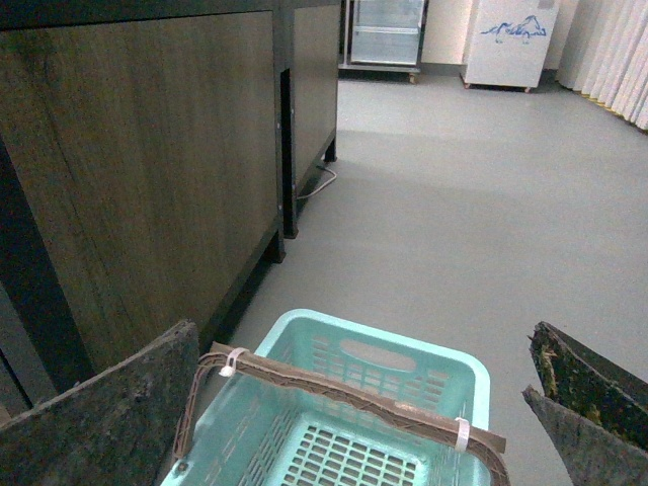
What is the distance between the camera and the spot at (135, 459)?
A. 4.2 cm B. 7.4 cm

B.

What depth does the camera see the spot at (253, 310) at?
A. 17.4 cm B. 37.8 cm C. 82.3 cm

C.

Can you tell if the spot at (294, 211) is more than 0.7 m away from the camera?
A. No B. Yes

B.

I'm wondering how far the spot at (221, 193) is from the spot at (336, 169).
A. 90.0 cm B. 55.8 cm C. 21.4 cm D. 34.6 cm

A.

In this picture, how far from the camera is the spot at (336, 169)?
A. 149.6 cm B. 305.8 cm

A.

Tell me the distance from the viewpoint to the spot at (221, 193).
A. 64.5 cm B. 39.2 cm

A.

